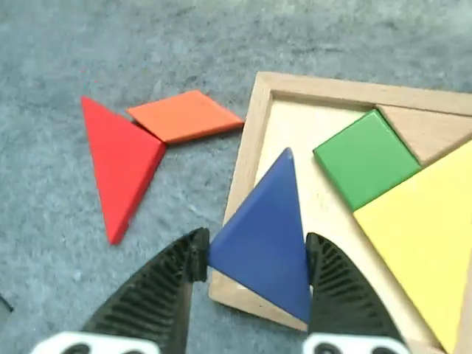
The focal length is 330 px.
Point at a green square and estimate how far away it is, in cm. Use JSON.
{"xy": [366, 155], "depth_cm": 15.7}
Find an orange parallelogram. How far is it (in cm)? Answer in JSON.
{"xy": [184, 116], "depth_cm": 19.0}
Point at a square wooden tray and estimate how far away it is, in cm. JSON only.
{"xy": [248, 154], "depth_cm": 17.8}
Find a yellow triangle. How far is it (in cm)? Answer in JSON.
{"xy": [420, 236], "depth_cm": 14.5}
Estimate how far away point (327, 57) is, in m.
0.177
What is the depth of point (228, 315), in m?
0.178
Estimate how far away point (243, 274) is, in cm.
11.3
